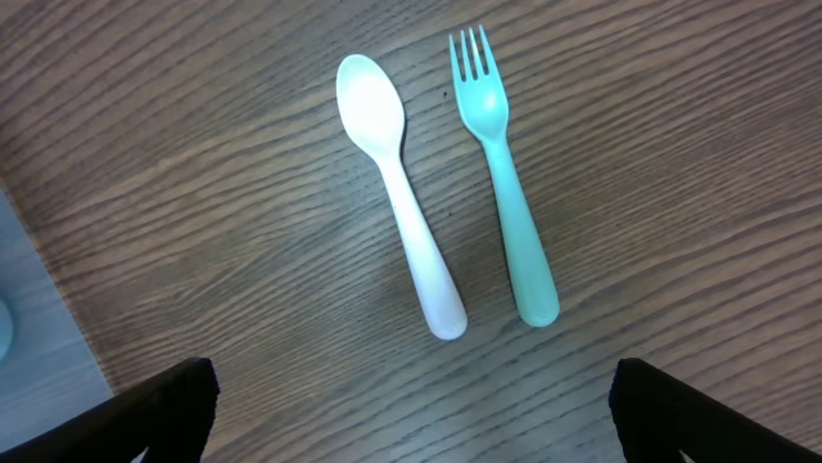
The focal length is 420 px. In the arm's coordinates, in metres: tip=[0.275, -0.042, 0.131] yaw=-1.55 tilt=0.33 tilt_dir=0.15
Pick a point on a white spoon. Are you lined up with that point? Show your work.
White spoon: at (400, 193)
Spot straight below the gripper: (419, 268)
Offset right in the image ≈ -0.010 m
Offset up in the image ≈ 0.041 m
Image right, in the arm's axes = (cos(yaw), sin(yaw)) = (cos(-1.55), sin(-1.55)) = (0.021, -1.000)
Image up, in the arm's axes = (-sin(yaw), cos(yaw)) = (1.000, 0.021)
Move = offset right × image right + offset up × image up = -0.010 × (0.021, -1.000) + 0.041 × (1.000, 0.021) = (0.041, 0.011) m
New position = tip + move = (0.275, -0.042) + (0.041, 0.011) = (0.316, -0.031) m
Distance to move = √(0.041² + 0.011²) = 0.042 m
Lined up (within 0.02 m)? 0.042 ≥ 0.02, so no
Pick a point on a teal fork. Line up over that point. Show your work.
Teal fork: at (507, 193)
Spot straight below the gripper: (419, 268)
Offset right in the image ≈ 0.047 m
Offset up in the image ≈ 0.041 m
Image right, in the arm's axes = (cos(yaw), sin(yaw)) = (cos(-1.55), sin(-1.55)) = (0.021, -1.000)
Image up, in the arm's axes = (-sin(yaw), cos(yaw)) = (1.000, 0.021)
Move = offset right × image right + offset up × image up = 0.047 × (0.021, -1.000) + 0.041 × (1.000, 0.021) = (0.042, -0.046) m
New position = tip + move = (0.275, -0.042) + (0.042, -0.046) = (0.317, -0.088) m
Distance to move = √(0.042² + (-0.046)²) = 0.062 m
Lined up to begin with (within 0.02 m)? 0.062 ≥ 0.02, so no
